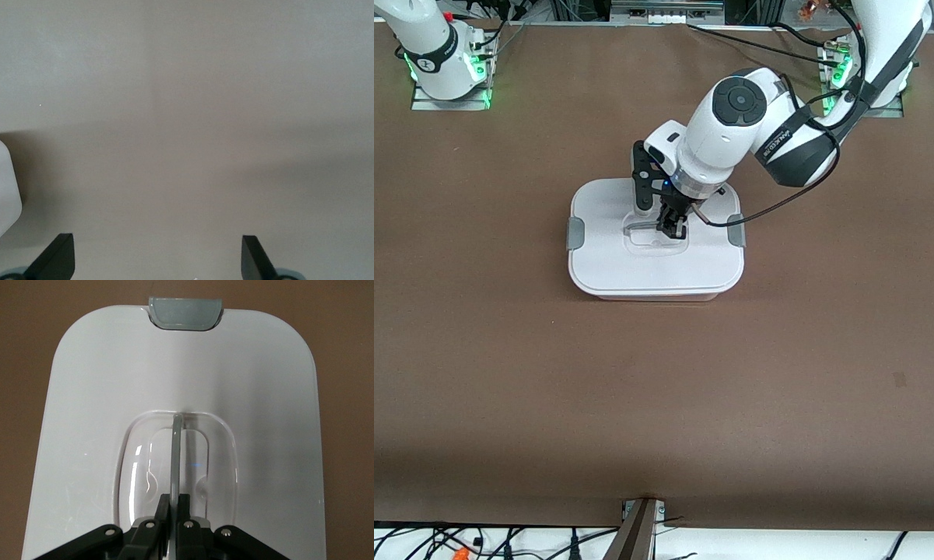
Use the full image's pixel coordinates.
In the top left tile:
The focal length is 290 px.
1. Which object has the greater depth, the spot at x=127, y=51 or the spot at x=77, y=224? Format: JSON
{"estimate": "spot at x=77, y=224"}
2. How far away does the spot at x=178, y=50 sit from the point where this was shot? [centimeters] Format: JSON
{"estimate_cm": 53.0}
3. Give me the depth of the spot at x=78, y=171. [centimeters] Format: JSON
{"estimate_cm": 58.3}
4. How far away does the spot at x=236, y=214 sit from the point where this was shot? [centimeters] Format: JSON
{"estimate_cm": 60.3}
5. How far does the spot at x=125, y=217 lie from the point of view of this shot? [centimeters] Format: JSON
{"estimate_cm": 60.6}
6. Report the depth value at the spot at x=50, y=210. [centimeters] Format: JSON
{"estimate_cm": 60.2}
